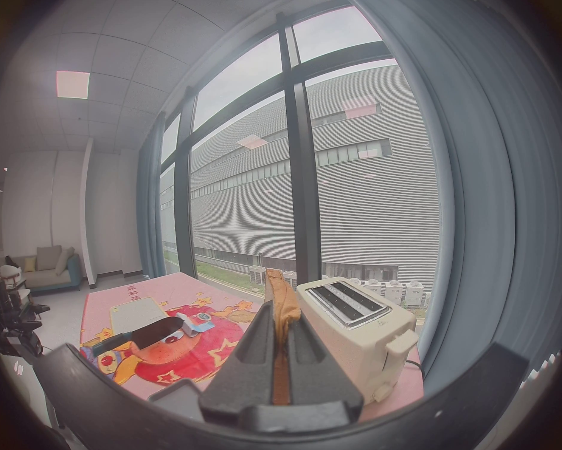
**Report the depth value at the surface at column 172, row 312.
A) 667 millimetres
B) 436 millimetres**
B)

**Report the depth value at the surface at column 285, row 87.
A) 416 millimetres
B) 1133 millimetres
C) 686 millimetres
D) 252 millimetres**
C)

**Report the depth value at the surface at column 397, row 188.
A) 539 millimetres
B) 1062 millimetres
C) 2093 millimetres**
A)

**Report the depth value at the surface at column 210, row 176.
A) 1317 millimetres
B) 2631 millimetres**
A)

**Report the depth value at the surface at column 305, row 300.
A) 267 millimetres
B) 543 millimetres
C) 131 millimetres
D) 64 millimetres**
A)

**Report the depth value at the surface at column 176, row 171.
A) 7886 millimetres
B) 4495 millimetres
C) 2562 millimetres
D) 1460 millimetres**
D)

